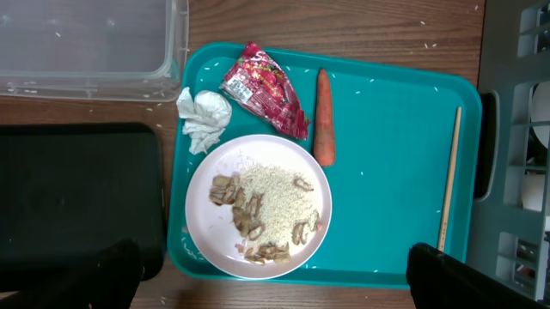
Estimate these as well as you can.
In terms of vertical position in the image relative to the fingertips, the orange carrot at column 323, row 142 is further up.
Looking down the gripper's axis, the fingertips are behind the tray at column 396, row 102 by 0.315 m.
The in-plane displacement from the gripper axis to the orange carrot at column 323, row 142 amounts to 0.061 m right and 0.069 m down.
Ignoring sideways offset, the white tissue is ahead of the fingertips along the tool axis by 0.249 m.
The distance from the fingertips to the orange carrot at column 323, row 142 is 0.273 m.
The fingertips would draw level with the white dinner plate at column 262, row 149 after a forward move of 0.259 m.
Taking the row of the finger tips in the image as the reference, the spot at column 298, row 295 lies below it.
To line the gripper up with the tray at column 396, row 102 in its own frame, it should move 0.170 m right and 0.033 m down.
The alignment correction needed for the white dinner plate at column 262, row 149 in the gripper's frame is 0.017 m left and 0.081 m down.
